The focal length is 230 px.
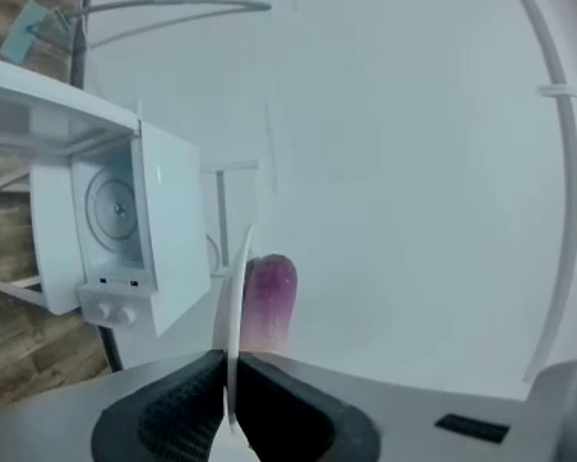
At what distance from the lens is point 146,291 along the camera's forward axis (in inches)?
15.16

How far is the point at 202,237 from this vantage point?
623 millimetres

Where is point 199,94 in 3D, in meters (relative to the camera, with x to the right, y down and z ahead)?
(-0.273, -0.462, 0.664)

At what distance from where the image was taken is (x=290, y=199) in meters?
0.706

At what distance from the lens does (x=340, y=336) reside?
760 millimetres

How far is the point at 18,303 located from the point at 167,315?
667mm

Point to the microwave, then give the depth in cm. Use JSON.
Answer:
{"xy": [110, 221], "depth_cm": 47.6}

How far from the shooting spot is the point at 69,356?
59.6 centimetres

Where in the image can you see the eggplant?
(269, 300)

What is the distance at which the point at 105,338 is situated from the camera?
797mm

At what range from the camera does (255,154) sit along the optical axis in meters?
0.688

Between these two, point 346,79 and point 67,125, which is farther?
point 346,79

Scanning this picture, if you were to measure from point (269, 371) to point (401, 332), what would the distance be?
2.743 ft

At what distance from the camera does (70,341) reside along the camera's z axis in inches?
24.35

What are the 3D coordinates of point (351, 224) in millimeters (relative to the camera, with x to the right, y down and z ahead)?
(191, -21, 711)

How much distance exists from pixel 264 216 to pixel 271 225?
3.4 centimetres

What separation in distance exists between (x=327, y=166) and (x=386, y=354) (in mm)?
673

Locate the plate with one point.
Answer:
(227, 342)

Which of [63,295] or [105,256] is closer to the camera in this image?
[63,295]

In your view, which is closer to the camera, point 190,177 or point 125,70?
point 190,177
